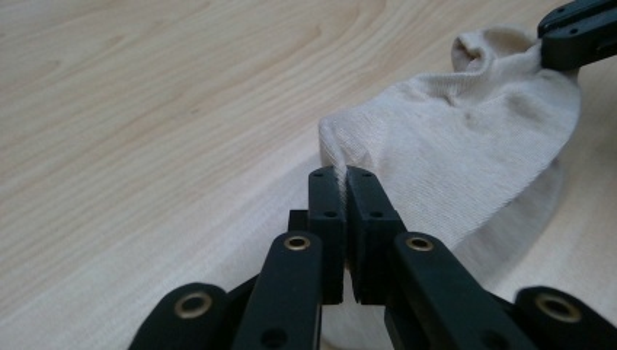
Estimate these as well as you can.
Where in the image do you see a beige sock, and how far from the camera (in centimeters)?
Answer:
466,137, 14 centimetres
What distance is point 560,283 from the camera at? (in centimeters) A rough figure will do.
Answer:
15
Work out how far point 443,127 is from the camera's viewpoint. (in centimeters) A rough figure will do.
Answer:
14
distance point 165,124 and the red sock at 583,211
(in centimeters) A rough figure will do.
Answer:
not visible
